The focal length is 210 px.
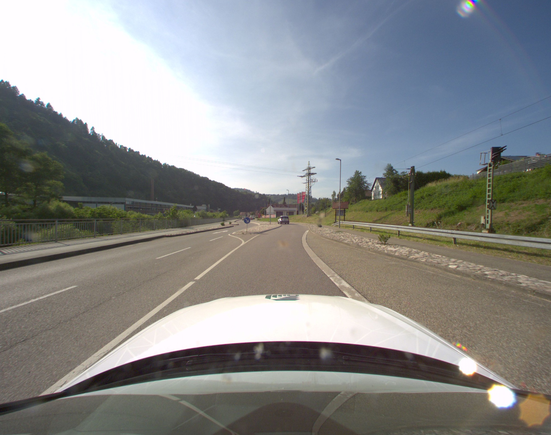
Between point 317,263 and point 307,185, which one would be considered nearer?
point 317,263

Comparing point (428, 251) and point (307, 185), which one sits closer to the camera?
point (428, 251)

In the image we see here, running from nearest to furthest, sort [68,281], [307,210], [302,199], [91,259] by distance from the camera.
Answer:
1. [68,281]
2. [91,259]
3. [307,210]
4. [302,199]

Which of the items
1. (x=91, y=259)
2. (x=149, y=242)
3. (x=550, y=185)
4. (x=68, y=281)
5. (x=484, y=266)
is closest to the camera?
(x=68, y=281)

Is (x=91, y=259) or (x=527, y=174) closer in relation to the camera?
(x=91, y=259)

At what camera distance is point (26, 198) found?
63.5 metres

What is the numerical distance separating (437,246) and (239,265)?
887 cm

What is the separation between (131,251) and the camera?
9.79 meters

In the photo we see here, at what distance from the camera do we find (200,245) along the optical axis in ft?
36.6

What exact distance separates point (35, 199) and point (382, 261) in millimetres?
100881

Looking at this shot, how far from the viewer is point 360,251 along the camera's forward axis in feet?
28.7

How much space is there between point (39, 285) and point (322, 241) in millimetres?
10969

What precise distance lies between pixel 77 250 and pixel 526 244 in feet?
54.7

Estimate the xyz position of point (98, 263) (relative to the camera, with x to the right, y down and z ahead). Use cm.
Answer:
(-627, 163, 715)

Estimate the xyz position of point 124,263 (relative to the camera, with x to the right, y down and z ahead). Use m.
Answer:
(-5.27, 1.58, 7.01)

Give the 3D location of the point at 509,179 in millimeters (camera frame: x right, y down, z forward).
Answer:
(25390, -3982, 22771)

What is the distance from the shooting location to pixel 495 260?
6.29m

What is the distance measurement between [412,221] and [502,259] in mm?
22717

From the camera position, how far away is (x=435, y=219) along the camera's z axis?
25359 mm

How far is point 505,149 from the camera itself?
608 inches

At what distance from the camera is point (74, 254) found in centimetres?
877

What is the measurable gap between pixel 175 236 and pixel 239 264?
12756mm

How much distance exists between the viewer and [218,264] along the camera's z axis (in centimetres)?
662
